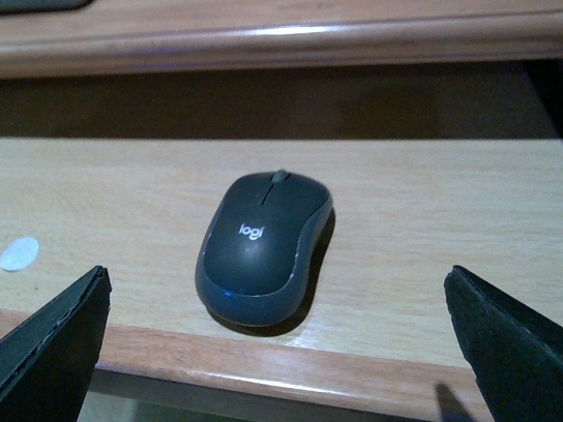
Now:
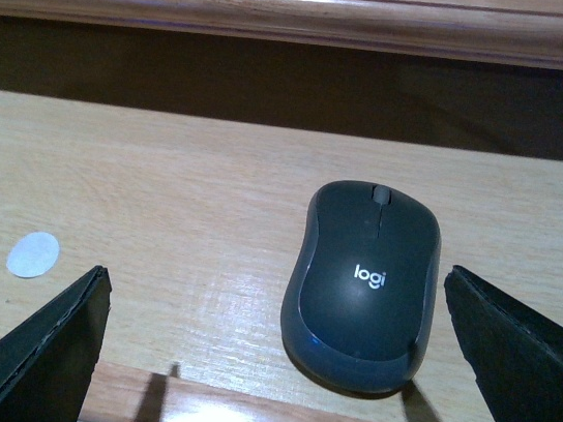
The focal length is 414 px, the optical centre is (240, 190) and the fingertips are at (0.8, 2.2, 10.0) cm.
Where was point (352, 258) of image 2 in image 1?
[240, 221]
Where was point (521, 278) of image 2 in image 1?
[407, 235]
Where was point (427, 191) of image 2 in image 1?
[337, 176]
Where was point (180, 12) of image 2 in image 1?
[120, 59]
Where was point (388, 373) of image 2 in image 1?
[270, 304]
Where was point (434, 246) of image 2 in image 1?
[318, 209]
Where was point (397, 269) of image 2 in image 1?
[274, 223]
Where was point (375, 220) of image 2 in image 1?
[264, 193]
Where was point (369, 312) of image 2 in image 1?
[251, 259]
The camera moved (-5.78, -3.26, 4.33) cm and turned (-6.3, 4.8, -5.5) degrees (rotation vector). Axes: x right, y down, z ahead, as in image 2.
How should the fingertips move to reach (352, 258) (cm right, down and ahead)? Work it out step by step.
Match in image 1: (240, 221)
Lens distortion: small
Corrected for the turn = (240, 221) rotated by (6.3, -4.8, 5.5) degrees = (204, 174)
Shift in x = 204 - 352 = -148 px
Pixels from centre = 204 - 240 = -36 px
Depth = (focal length * move right - pixels from centre * move ahead) / shift = (414 * (-5.78) - (-36) * 4.33) / (-148) = (-2392.92 - (-155.88)) / (-148) = -2237.04 / (-148) = 15.1 cm
Right of the camera = (x - centre x) * depth / focal length = (352 - 240) * 15.1 / 414 = 4.1 cm
Down from the camera = (y - centre y) * depth / focal length = (258 - 190) * 15.1 / 414 = 2.5 cm
From the fingertips = (right, down, depth) - fingertips = (4.1, 2.5, 15.1) - (0.8, 2.2, 10.0) = (3.3, 0.3, 5.1) cm
Would closing now pinch that exact spot? no
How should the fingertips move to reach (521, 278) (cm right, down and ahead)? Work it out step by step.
Match in image 1: (407, 235)
Lens distortion: small
Corrected for the turn = (407, 235) rotated by (6.3, -4.8, 5.5) degrees = (364, 202)
Shift in x = 364 - 521 = -157 px
Pixels from centre = 364 - 240 = 124 px
Depth = (focal length * move right - pixels from centre * move ahead) / shift = (414 * (-5.78) - 124 * 4.33) / (-157) = (-2392.92 - 536.92) / (-157) = -2929.84 / (-157) = 18.7 cm
Right of the camera ~ 12.9 cm
Down from the camera ~ 4.1 cm
From the fingertips = (right, down, depth) - fingertips = (12.9, 4.1, 18.7) - (0.8, 2.2, 10.0) = (12.1, 1.9, 8.7) cm
Would closing now pinch that exact spot? no
